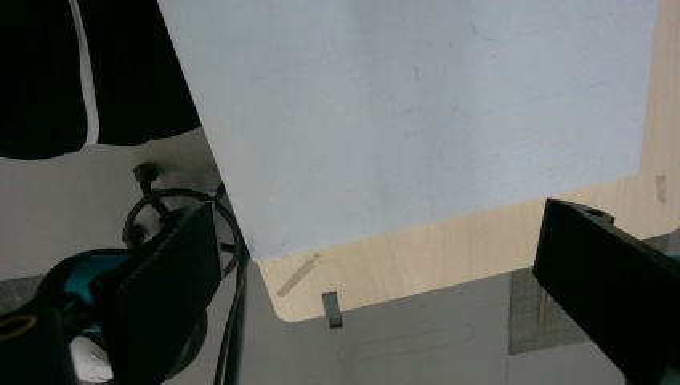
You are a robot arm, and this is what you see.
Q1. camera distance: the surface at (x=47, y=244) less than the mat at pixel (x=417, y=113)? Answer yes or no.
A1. No

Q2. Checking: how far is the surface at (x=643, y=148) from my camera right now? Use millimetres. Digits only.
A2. 451

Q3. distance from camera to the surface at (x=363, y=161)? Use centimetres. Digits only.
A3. 41.3

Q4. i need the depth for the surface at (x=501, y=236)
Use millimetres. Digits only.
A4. 486

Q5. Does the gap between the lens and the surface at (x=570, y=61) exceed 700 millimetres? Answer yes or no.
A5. No

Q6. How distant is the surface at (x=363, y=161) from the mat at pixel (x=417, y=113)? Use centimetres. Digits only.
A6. 8.3

